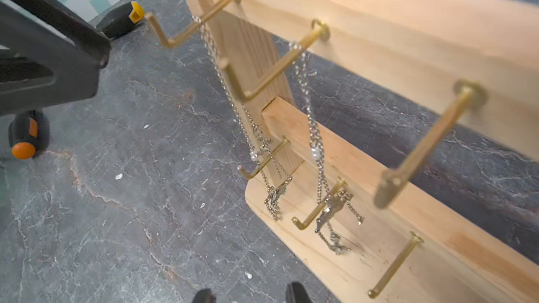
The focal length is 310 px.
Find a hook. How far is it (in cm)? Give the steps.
Location: (471, 94)
Endpoints: (375, 194), (477, 84)
Size in the image = sqrt((477 - 375)**2 + (194 - 84)**2) = 150 px
True size ~ 3.1 cm
Distance = focal length * true size / size in the image = 310 * 3.1 / 150 = 6.4 cm
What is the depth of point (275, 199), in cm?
23.8
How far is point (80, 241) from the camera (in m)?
0.299
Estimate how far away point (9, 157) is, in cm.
40.2
